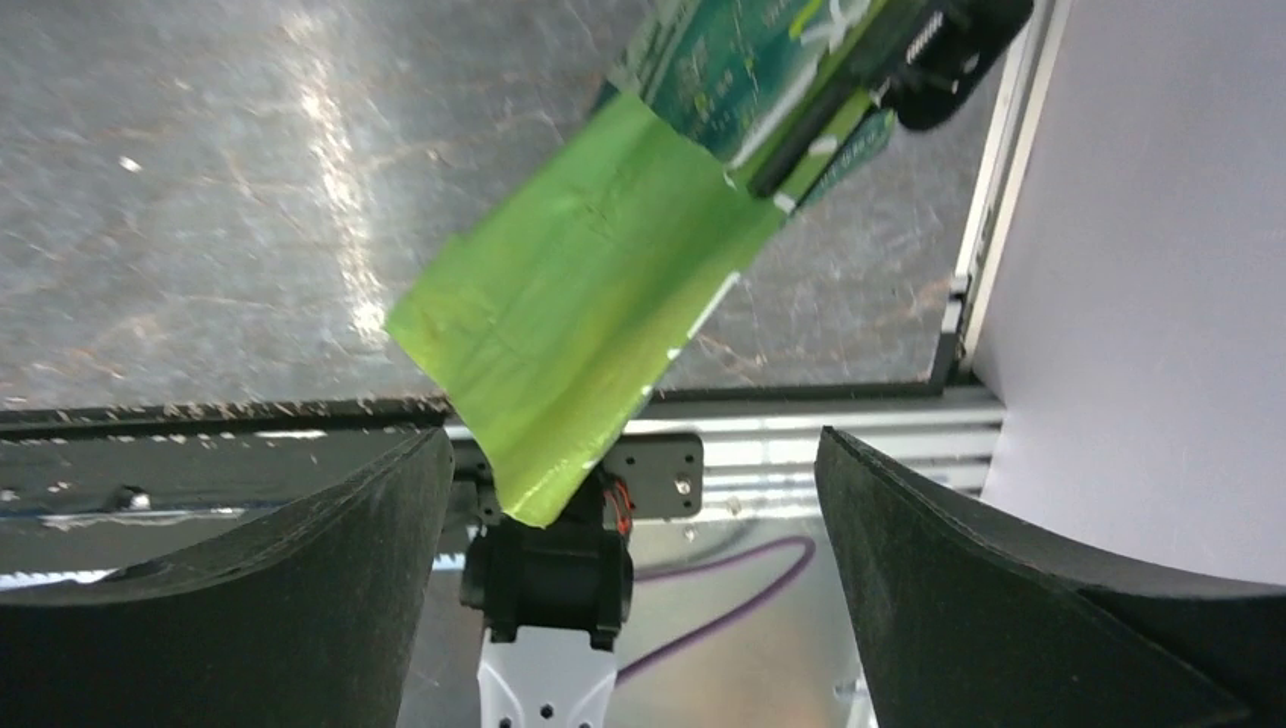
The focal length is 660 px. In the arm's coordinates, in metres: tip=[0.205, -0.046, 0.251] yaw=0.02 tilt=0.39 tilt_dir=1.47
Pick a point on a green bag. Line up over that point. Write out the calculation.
Green bag: pixel (592, 319)
Going straight down, the gripper lands at: (624, 358)
Offset right in the picture ≈ -0.010 m
Offset up in the picture ≈ -0.001 m
Picture right, in the arm's axes = (cos(yaw), sin(yaw)) = (cos(0.02), sin(0.02)) = (1.000, 0.020)
Picture up, in the arm's axes = (-sin(yaw), cos(yaw)) = (-0.020, 1.000)
Move = offset right × picture right + offset up × picture up = -0.010 × (1.000, 0.020) + (-0.001) × (-0.020, 1.000) = (-0.010, -0.001) m
Target = tip + move = (0.205, -0.046) + (-0.010, -0.001) = (0.195, -0.047) m
Length of the move = √((-0.010)² + (-0.001)²) = 0.010 m
Lined up to begin with (within 0.02 m)? 0.010 < 0.02, so yes
